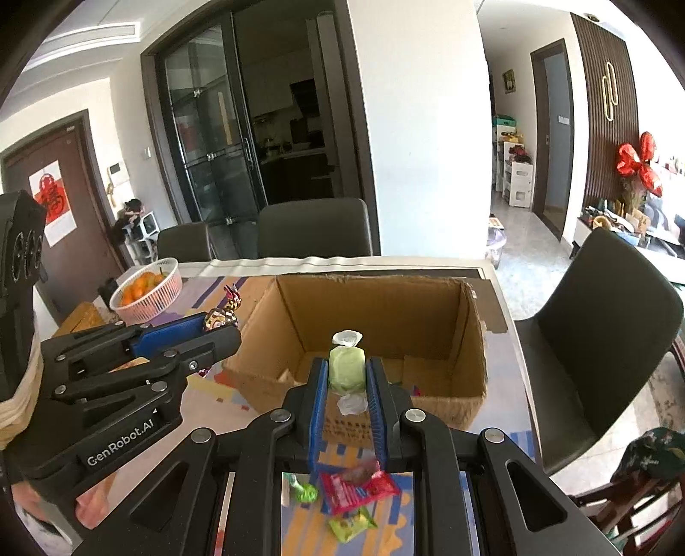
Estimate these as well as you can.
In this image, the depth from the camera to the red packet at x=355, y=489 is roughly 23 centimeters.
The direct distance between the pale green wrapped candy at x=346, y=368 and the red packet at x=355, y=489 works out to 21 centimeters.
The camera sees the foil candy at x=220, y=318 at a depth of 15 centimeters.
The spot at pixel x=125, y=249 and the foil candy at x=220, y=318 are 249 centimeters apart.
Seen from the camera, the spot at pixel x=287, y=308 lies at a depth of 35 centimeters.
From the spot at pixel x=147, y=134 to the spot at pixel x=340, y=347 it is 226 centimeters.
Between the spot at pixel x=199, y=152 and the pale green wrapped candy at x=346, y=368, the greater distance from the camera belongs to the spot at pixel x=199, y=152.
